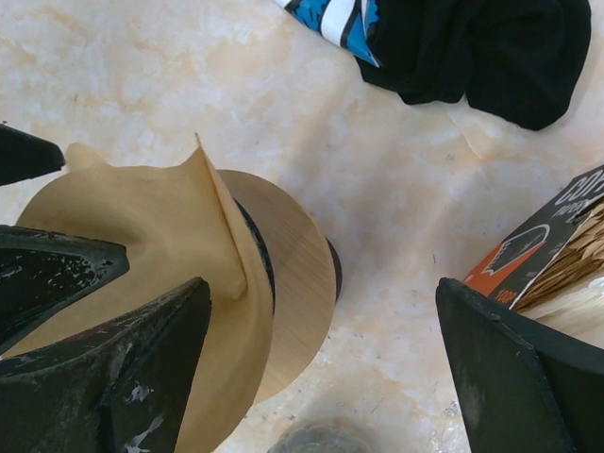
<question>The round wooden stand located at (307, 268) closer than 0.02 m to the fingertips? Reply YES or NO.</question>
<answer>NO</answer>
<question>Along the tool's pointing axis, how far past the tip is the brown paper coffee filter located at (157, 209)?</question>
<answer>0.019 m</answer>
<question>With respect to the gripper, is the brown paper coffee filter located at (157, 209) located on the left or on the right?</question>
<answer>Left</answer>
